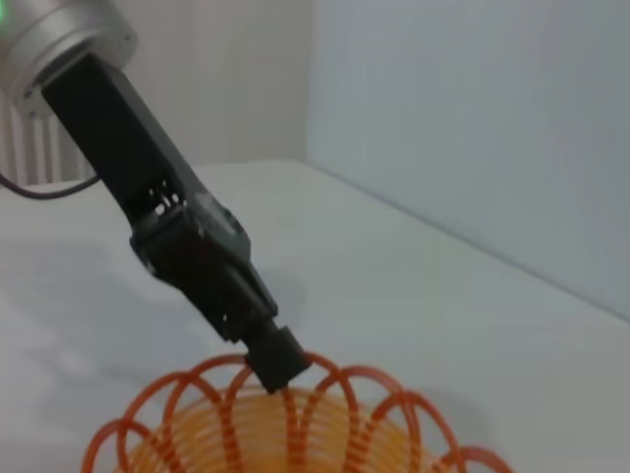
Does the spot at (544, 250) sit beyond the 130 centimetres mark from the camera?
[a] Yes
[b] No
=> [b]
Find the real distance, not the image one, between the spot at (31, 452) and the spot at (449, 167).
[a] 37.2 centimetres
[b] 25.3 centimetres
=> [a]
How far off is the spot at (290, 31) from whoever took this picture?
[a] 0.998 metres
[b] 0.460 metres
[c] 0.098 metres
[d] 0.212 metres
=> [a]
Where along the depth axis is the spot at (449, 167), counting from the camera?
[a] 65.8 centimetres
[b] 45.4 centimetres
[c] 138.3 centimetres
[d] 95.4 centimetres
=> [a]
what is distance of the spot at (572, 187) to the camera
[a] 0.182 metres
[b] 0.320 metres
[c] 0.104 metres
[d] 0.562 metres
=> [d]
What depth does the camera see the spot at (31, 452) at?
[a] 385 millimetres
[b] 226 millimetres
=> [a]
